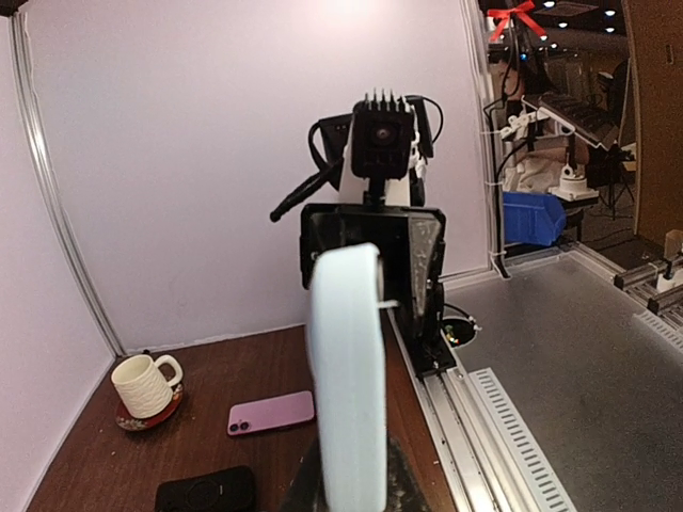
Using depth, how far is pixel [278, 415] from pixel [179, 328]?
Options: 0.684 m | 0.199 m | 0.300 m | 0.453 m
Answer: 0.453 m
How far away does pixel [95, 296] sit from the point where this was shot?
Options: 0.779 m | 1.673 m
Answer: 0.779 m
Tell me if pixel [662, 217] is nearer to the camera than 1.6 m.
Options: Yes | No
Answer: No
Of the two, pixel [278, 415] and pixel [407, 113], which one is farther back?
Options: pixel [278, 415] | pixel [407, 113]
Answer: pixel [278, 415]
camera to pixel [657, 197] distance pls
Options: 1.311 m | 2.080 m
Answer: 2.080 m
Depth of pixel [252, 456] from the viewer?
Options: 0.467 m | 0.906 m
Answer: 0.467 m
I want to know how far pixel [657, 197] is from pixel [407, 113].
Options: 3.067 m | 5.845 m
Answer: 3.067 m
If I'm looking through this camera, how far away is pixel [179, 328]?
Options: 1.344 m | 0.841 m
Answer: 0.841 m
